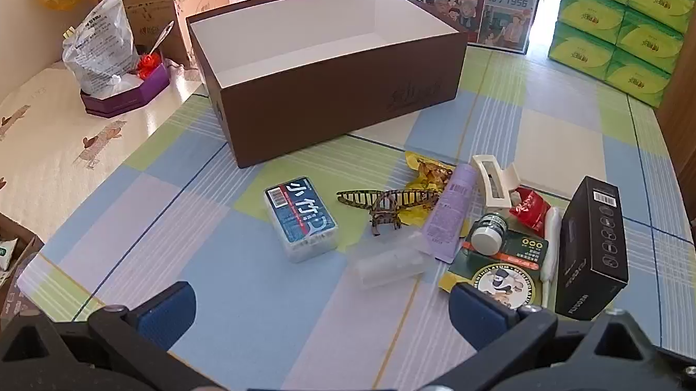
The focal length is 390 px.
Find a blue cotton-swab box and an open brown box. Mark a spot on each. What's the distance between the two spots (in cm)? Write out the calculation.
Blue cotton-swab box: at (300, 219), depth ≈ 37.9 cm
Open brown box: at (331, 89), depth ≈ 44.7 cm
Gap across the image ≈ 15.0 cm
Depth gap = 44.7 - 37.9 = 6.8 cm
Total distance = sqrt(gap across the image^2 + depth gap^2) = sqrt(15.0^2 + 6.8^2) = 16.5 cm
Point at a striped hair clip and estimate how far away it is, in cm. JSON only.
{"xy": [383, 206], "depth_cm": 42.2}
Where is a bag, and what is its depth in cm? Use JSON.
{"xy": [123, 89], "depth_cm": 103.7}
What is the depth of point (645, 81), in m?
0.532
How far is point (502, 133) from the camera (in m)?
0.507
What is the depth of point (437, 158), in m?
0.477
